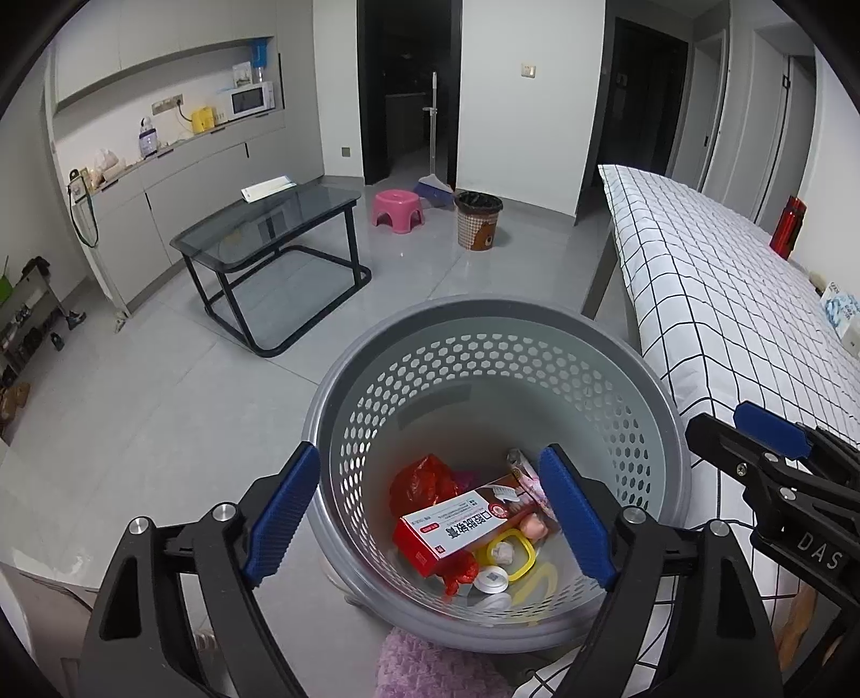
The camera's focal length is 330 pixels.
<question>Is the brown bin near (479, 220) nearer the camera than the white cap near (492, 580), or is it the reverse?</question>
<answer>The white cap sits closer.</answer>
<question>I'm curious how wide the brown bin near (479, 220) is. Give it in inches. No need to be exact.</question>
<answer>I'd estimate 8 inches.</answer>
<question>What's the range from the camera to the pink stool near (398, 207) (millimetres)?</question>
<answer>Close to 1757 millimetres.</answer>
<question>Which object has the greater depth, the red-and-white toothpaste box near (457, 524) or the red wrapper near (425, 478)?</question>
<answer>That's the red wrapper.</answer>
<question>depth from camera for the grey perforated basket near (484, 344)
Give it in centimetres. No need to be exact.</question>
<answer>Close to 31 centimetres.</answer>
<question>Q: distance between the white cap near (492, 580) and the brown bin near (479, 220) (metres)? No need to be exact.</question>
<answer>About 1.60 metres.</answer>
